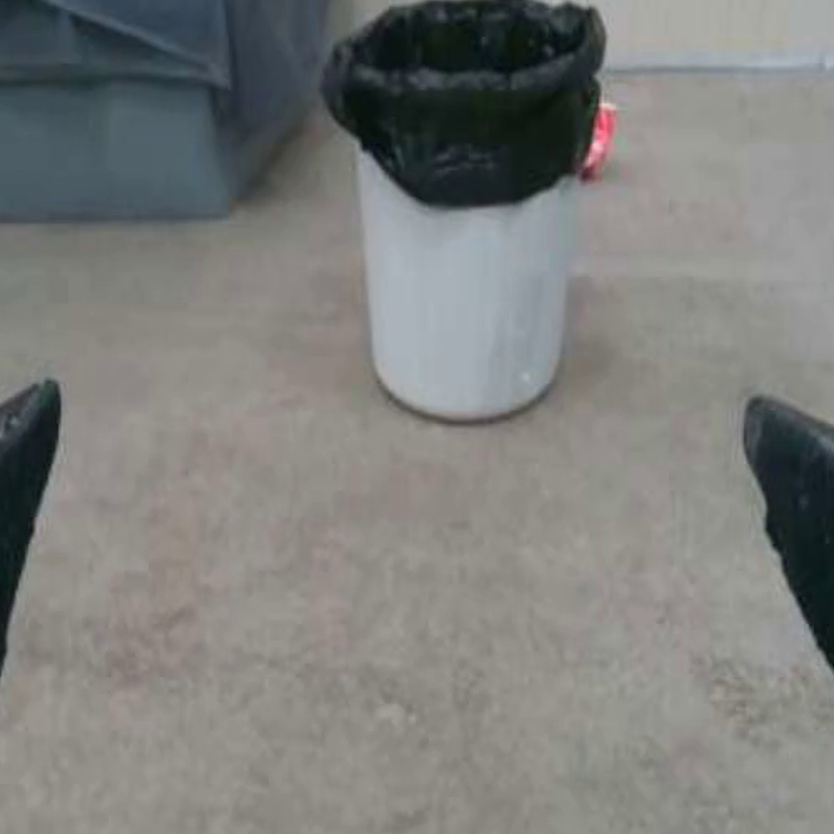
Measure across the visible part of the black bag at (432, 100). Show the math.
Physical size ≈ 23.7 cm
Opposite edges: (326, 100), (597, 100)
Size in the image = 597 − 326 = 271 px
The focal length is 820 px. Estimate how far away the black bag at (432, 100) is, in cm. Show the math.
Depth = focal length × physical size / size in the image = 820 × 23.7 / 271 = 71.7 cm
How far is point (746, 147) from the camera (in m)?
1.305
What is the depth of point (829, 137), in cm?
131.1
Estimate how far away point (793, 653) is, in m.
0.561
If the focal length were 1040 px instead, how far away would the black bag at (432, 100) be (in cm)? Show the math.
Depth = focal length × physical size / size in the image = 1040 × 23.7 / 271 = 91.0 cm
